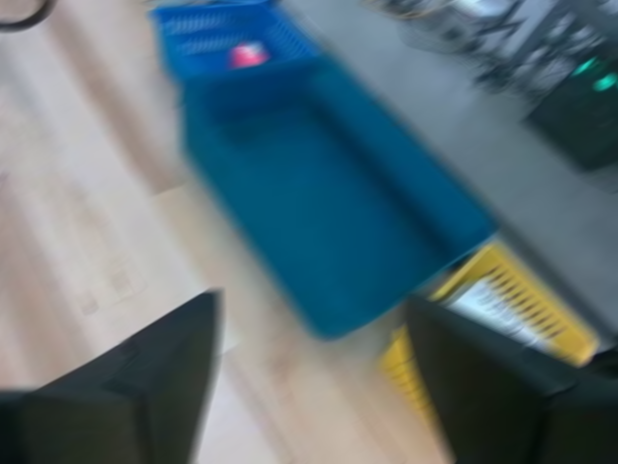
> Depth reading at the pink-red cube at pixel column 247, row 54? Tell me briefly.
Maybe 0.451 meters.
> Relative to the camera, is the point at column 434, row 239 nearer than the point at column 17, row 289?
No.
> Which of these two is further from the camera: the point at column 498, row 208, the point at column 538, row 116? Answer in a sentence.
My answer is the point at column 538, row 116.
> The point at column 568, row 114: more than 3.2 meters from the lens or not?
No.
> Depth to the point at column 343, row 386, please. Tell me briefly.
Approximately 0.317 meters.
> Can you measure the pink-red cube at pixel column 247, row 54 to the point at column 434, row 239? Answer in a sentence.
The distance is about 0.278 meters.
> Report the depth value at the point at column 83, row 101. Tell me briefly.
Around 0.383 meters.
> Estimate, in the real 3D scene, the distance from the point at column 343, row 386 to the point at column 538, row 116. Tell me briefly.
About 2.684 meters apart.
